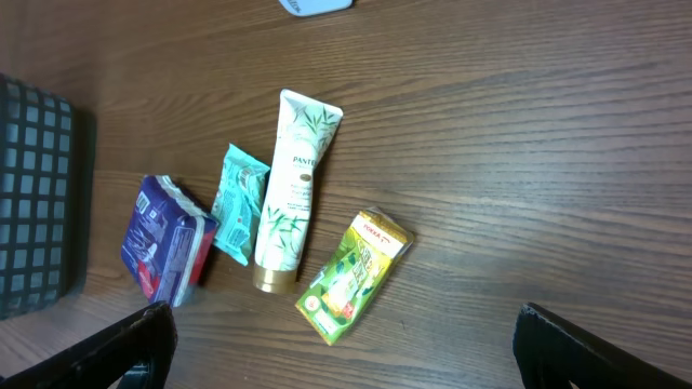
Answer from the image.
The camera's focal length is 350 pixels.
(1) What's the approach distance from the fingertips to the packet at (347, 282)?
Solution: 7.9 in
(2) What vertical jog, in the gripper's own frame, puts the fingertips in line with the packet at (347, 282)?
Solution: down 5.9 in
